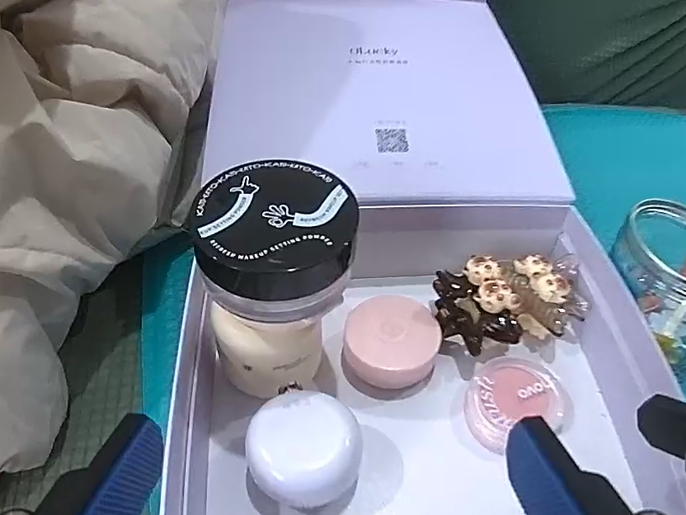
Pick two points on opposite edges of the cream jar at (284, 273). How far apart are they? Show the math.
Actual size ~ 5.6 cm
Edges: (208, 291), (351, 259)
Size in the image = sqrt((351 - 208)**2 + (291 - 259)**2) = 147 px
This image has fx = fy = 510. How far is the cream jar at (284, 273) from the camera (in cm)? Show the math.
Depth = focal length * actual size / size in the image = 510 * 5.6 / 147 = 19.4 cm
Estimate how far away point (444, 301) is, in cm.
27.0
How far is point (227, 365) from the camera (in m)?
0.24
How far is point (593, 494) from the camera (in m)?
0.08
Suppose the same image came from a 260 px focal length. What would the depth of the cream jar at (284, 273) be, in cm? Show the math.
Depth = focal length * actual size / size in the image = 260 * 5.6 / 147 = 9.9 cm
